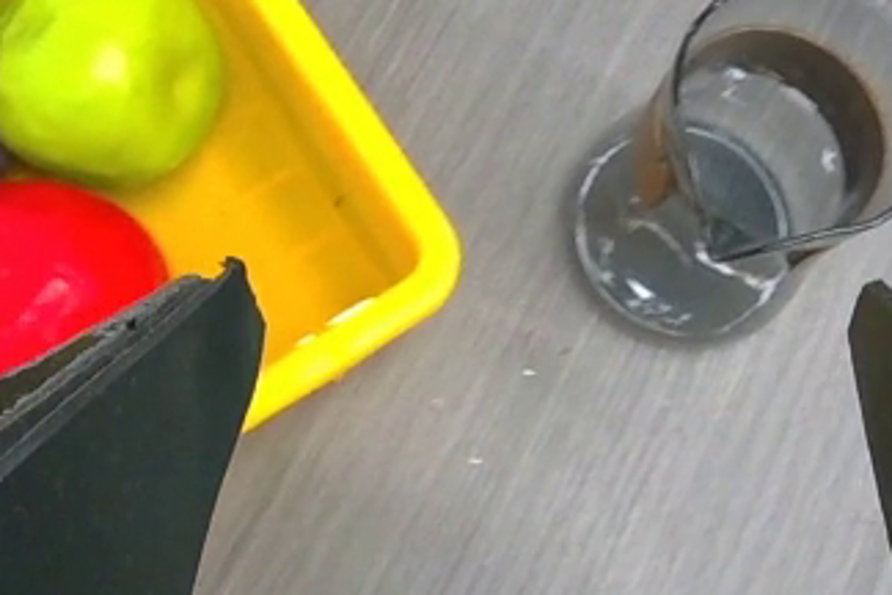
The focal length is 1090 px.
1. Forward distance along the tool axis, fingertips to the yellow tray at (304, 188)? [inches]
around 6.2 in
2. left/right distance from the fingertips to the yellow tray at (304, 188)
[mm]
left: 91 mm
